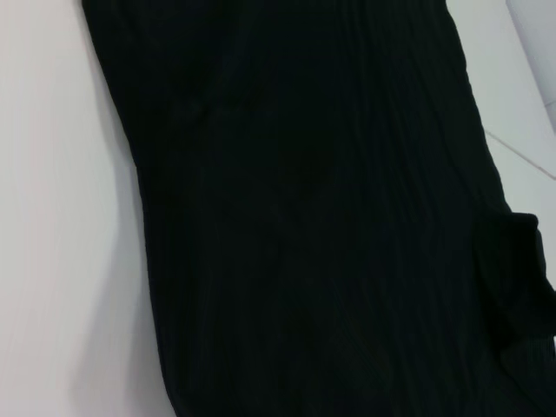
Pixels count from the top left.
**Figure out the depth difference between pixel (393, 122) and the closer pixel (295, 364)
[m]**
0.188

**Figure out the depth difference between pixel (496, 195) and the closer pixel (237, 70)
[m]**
0.251

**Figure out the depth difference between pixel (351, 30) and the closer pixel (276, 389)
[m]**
0.205

